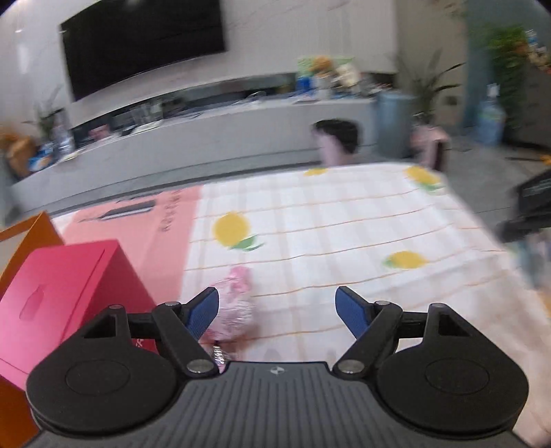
- How far away from the viewer does the pink mat sit (centimetres)? Leave out the unit. Answer absent if you can't see it.
= 38
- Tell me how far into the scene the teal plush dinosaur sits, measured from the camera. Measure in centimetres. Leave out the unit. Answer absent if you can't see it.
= absent
- what is distance of the spot at pixel (x=166, y=22) to the camera
Measure in centimetres. Leave out the unit.
= 110
